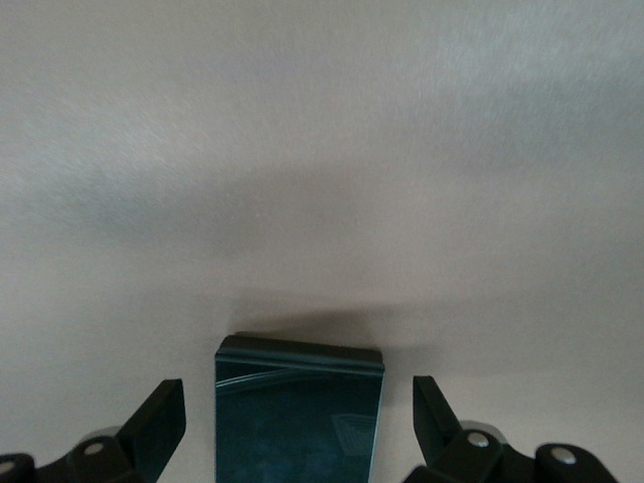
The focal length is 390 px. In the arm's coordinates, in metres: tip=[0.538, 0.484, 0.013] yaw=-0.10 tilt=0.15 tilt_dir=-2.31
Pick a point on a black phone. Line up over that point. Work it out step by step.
Black phone: pixel (300, 418)
Going straight down, the gripper lands at: (298, 384)
Offset right in the image: about 0.001 m
Offset up in the image: about -0.012 m
Image right, in the arm's axes = (cos(yaw), sin(yaw)) = (cos(-0.10), sin(-0.10)) = (0.995, -0.100)
Image up, in the arm's axes = (-sin(yaw), cos(yaw)) = (0.100, 0.995)
Move = offset right * image right + offset up * image up = 0.001 * (0.995, -0.100) + (-0.012) * (0.100, 0.995) = (0.000, -0.012) m
New position = tip + move = (0.538, 0.484) + (0.000, -0.012) = (0.538, 0.472) m
Length of the move = sqrt(0.000^2 + (-0.012)^2) = 0.012 m
Already lined up (within 0.02 m)? 0.012 < 0.02, so yes
